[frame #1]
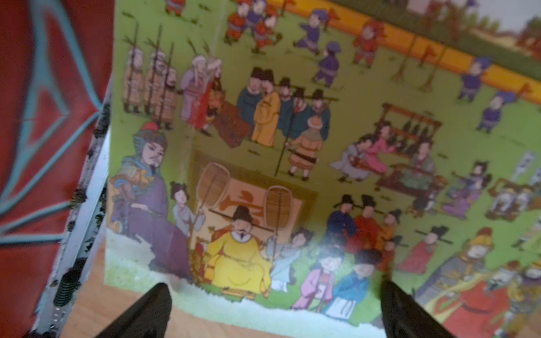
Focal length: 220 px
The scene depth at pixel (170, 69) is 7 centimeters.
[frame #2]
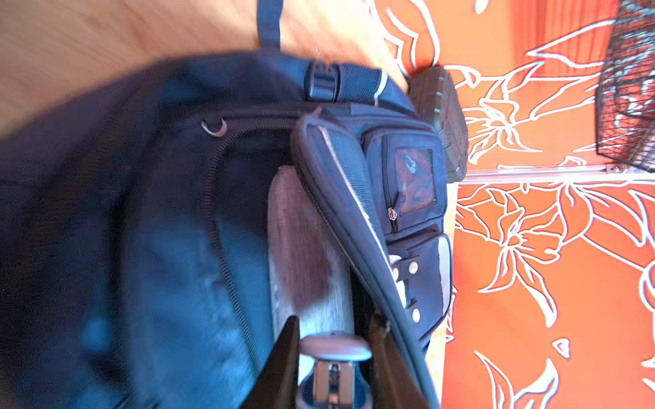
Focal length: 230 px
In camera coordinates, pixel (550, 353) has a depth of 59 centimeters.
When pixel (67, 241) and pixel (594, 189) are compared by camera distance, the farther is pixel (594, 189).
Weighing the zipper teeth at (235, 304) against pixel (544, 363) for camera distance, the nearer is the zipper teeth at (235, 304).
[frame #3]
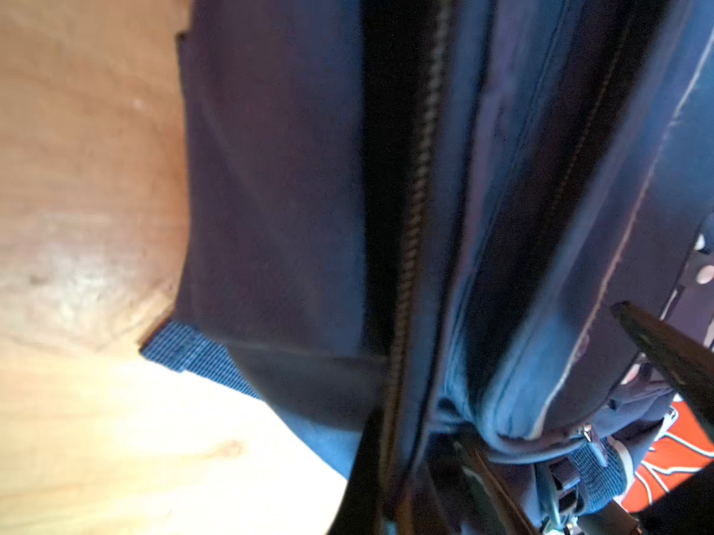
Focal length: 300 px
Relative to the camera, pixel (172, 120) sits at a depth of 9 centimeters.
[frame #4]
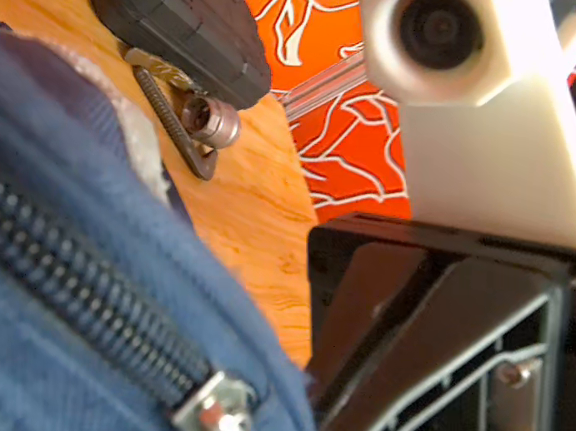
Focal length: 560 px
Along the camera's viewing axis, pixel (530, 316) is 14 centimeters out.
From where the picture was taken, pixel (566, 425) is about 16 centimeters away.
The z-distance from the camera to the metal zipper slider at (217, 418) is 9 centimeters.
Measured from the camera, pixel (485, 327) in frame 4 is 13 centimeters away.
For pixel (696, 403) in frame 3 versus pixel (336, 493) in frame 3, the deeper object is pixel (336, 493) in frame 3.
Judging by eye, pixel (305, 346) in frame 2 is 8 centimeters from the camera.
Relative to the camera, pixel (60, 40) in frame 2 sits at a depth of 12 centimeters.
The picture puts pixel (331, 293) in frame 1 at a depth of 10 centimeters.
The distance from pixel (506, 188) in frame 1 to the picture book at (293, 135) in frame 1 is 8 centimeters.
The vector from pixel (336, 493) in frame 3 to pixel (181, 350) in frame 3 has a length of 13 centimeters.
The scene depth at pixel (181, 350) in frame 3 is 11 centimeters.
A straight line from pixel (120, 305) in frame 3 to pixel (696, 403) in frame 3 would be 21 centimeters long.
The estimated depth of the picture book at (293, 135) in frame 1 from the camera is 8 centimeters.
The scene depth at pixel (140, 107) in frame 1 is 8 centimeters.
